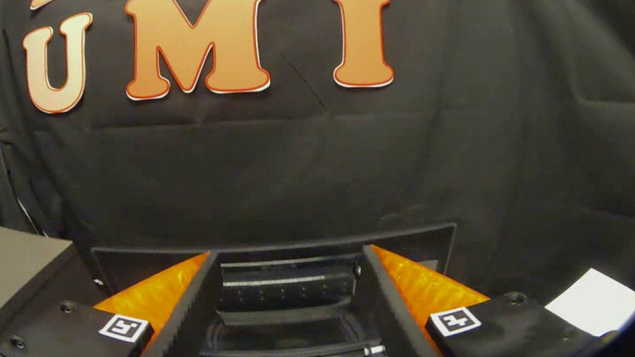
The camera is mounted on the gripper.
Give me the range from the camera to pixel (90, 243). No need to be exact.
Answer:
32in
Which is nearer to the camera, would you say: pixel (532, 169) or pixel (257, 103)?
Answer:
pixel (257, 103)
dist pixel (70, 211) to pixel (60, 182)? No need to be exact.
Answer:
5in
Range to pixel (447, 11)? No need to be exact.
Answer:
26in
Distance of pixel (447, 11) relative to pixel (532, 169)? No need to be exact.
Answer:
26in
